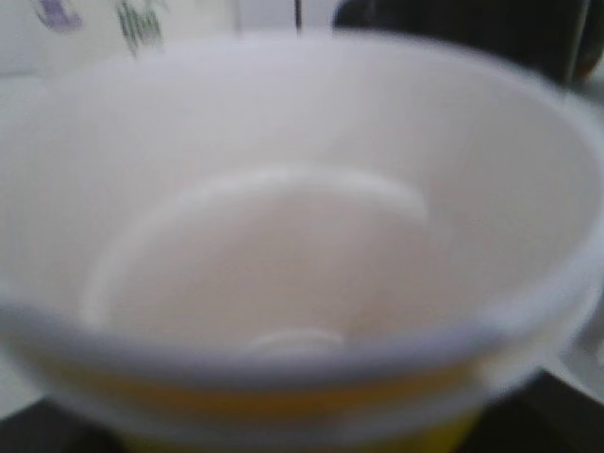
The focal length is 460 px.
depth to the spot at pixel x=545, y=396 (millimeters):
71
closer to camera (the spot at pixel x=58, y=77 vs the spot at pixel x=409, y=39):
spot at pixel x=58, y=77
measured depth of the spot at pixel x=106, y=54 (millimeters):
117
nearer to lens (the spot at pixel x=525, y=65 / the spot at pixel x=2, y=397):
spot at pixel x=2, y=397
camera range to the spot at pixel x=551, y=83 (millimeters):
175
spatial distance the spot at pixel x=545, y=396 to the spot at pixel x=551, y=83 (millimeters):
140
